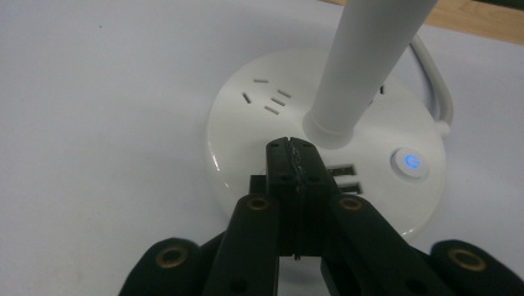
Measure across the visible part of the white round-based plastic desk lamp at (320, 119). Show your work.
Actual size ≈ 11.3 cm
Edge pixels: (209, 119), (433, 119)
Size in pixels = 433 - 209 = 224 px
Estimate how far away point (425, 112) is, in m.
0.14
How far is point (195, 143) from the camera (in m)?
0.16
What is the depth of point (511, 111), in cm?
18.5
